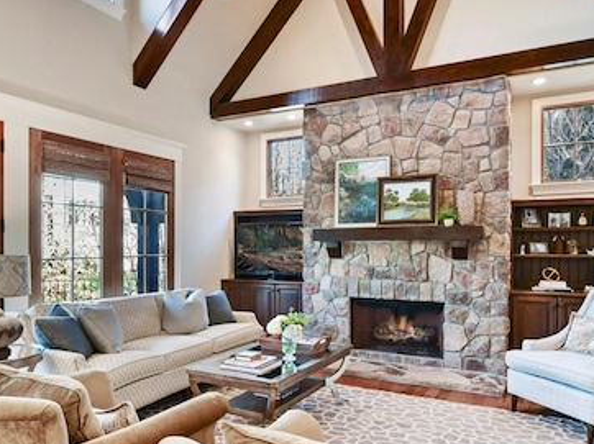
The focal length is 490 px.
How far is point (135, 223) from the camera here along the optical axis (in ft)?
18.1

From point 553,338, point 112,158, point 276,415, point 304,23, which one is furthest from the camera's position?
point 304,23

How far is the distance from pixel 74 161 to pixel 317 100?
2831 mm

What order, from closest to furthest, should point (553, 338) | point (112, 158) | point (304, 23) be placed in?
point (553, 338) → point (112, 158) → point (304, 23)

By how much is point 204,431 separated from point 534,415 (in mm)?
3051

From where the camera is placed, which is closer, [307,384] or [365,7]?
[307,384]

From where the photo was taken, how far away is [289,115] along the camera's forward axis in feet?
21.4

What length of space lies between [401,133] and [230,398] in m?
3.42

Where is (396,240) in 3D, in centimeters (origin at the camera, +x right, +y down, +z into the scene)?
(109, 21, 538)

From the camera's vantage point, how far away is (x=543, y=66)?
190 inches

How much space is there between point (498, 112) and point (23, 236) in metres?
4.68

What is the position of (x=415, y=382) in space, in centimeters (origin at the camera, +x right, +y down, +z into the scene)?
(121, 165, 492)

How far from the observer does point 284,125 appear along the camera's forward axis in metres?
6.96

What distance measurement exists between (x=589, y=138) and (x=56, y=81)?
18.1ft

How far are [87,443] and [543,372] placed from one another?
3.29 metres

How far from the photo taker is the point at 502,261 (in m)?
5.01

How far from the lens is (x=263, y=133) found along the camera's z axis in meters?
7.25

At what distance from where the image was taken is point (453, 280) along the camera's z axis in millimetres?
5211

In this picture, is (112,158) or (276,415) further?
(112,158)

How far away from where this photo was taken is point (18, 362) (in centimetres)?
295

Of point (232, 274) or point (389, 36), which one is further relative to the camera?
point (232, 274)

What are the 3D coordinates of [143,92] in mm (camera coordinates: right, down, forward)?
(-1728, -1446, 5562)

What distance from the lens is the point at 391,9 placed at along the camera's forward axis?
216 inches
